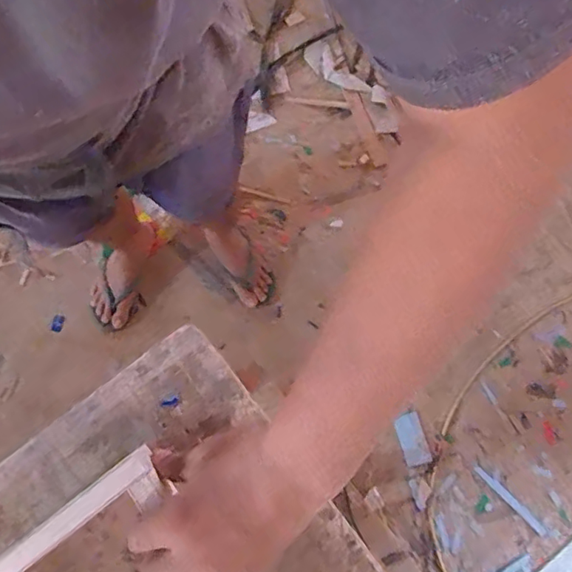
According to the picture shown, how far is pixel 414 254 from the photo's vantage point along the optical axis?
4.572ft

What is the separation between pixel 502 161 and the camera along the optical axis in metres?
1.395

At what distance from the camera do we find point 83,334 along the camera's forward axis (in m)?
1.256

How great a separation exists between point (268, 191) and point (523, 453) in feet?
2.870

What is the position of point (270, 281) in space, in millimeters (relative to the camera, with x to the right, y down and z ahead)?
(-39, -12, 1302)

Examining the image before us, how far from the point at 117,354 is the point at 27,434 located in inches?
10.09

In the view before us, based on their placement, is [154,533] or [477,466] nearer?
[154,533]

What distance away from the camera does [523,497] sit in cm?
122.0

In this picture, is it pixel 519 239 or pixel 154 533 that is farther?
pixel 519 239

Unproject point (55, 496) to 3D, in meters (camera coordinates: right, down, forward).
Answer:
(-0.181, 0.165, 0.422)

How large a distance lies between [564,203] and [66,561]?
4.558 feet

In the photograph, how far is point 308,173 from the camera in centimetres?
137.7

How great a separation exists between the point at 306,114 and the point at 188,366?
108.0 cm

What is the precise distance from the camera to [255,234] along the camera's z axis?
1.329m

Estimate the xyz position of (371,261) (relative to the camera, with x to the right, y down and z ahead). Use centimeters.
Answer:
(21.6, -6.1, 135.7)

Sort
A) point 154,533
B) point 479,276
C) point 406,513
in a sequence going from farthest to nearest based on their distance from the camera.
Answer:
point 479,276 → point 406,513 → point 154,533

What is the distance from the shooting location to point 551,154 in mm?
1396

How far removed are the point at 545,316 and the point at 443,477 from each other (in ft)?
1.547

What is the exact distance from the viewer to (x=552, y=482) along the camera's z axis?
4.018 ft

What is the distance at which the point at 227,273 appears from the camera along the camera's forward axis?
4.245 ft

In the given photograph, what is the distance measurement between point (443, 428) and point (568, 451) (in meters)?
0.287

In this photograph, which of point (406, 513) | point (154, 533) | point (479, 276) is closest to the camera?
point (154, 533)

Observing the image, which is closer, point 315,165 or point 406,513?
point 406,513
